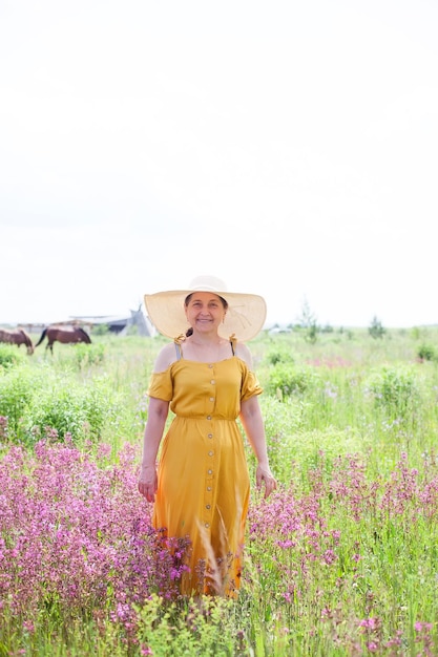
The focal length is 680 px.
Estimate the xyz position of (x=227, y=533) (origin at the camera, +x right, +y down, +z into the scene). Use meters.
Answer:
(0.05, 1.13, 3.74)

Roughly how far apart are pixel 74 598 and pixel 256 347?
19845mm

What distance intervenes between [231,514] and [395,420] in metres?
5.29

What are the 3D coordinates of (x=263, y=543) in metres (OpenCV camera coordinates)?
(0.27, 1.30, 4.11)

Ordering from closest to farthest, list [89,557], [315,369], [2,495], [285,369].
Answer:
1. [89,557]
2. [2,495]
3. [285,369]
4. [315,369]

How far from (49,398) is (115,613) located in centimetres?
511

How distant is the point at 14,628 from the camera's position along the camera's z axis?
3.19 m

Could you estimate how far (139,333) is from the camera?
62.0m

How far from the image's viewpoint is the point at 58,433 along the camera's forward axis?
782 centimetres

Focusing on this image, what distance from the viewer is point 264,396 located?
376 inches

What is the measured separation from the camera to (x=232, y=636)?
2.86 meters

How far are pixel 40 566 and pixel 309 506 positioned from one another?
5.82ft

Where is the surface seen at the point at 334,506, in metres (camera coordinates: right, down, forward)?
(0.83, 1.28, 4.87)

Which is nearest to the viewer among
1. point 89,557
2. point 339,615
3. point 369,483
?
point 339,615

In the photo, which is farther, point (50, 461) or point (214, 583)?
point (50, 461)

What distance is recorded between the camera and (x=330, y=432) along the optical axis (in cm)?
695

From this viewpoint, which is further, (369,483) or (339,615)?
(369,483)

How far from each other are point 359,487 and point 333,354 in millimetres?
17265

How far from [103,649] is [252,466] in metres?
3.80

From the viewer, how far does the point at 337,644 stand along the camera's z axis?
291cm

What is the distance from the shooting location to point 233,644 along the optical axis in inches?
114

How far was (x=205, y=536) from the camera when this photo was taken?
3.14 meters
